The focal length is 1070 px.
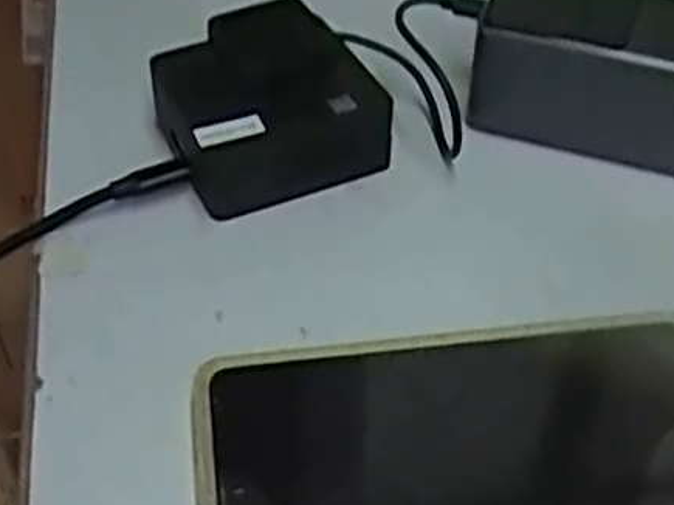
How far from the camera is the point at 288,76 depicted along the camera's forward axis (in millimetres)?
410

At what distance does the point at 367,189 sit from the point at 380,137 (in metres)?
0.022

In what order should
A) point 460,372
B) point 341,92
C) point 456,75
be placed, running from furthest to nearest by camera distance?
point 456,75, point 341,92, point 460,372

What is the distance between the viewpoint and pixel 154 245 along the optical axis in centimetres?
39.9

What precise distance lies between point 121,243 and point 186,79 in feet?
0.263

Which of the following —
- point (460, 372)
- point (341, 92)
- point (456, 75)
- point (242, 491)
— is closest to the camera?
point (242, 491)

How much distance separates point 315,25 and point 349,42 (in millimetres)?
24

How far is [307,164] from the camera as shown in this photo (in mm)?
416

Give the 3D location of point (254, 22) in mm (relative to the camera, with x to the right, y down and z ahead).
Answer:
(-34, -95, 443)

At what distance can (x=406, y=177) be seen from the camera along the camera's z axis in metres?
0.433

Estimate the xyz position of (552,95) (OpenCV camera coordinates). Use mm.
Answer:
(88, -65, 443)

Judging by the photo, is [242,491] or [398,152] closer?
[242,491]

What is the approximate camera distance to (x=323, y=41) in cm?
42.6

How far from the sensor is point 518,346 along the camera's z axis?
0.351m

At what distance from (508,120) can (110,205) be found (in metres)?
0.169

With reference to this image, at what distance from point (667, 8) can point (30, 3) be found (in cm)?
54.3

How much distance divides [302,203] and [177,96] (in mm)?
70

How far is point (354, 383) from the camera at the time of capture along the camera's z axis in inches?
13.62

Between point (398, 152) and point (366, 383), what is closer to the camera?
point (366, 383)

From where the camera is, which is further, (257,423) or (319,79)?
(319,79)

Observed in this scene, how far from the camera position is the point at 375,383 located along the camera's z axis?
1.137ft

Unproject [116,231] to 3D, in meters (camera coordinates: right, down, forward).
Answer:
(-0.084, -0.008, 0.406)

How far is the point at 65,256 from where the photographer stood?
397 mm
